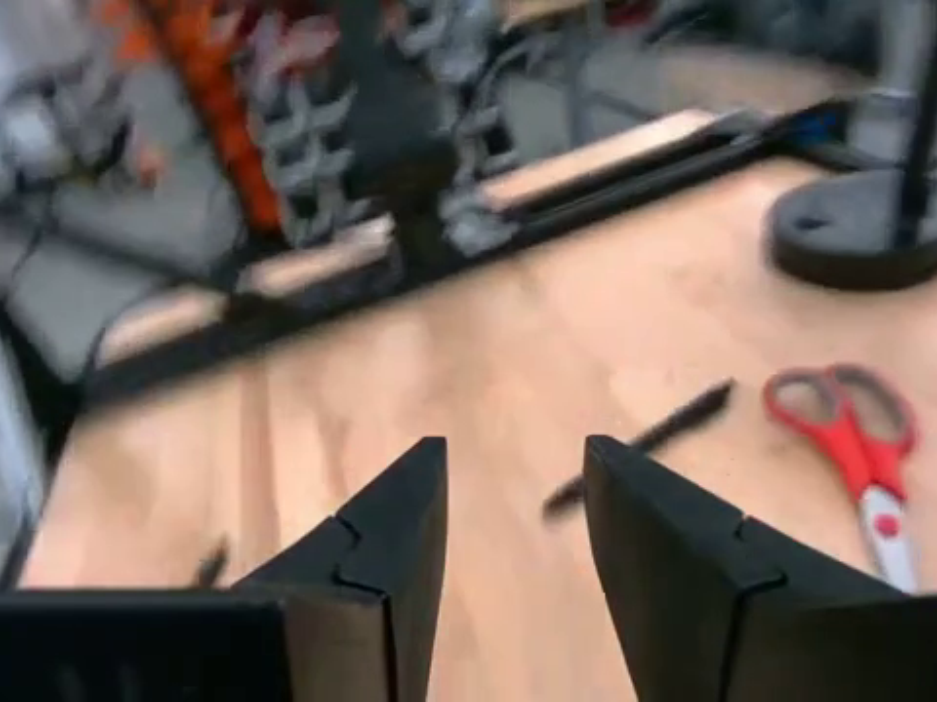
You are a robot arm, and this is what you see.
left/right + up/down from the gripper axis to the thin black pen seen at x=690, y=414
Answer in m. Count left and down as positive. -0.133, 0.112
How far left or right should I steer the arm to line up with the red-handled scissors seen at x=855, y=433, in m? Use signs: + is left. -0.203
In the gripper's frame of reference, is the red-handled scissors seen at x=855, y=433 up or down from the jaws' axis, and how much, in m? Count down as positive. 0.100
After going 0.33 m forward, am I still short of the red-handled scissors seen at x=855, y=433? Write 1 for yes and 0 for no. 0
